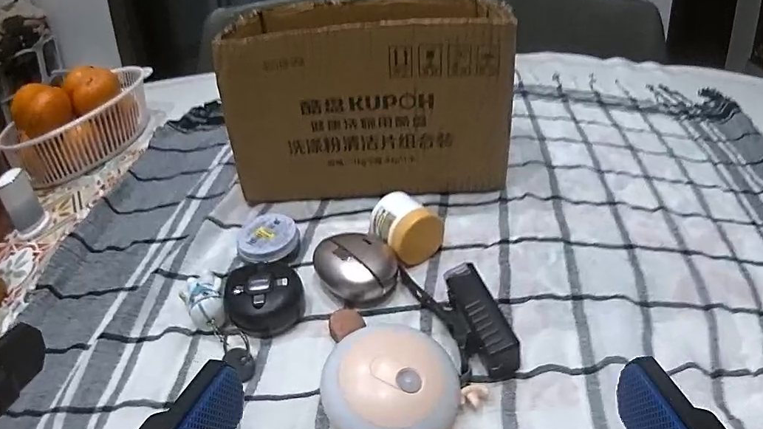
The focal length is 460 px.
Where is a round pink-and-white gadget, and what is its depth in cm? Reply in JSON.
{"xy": [397, 388], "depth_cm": 20.7}
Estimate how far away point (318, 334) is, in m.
0.28
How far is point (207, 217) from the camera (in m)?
0.35
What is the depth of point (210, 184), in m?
0.42
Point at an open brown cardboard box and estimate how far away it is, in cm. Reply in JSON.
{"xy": [371, 100], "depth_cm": 33.1}
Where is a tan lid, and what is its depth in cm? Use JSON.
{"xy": [411, 229], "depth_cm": 30.6}
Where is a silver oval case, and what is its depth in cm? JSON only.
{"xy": [356, 269], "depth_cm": 28.6}
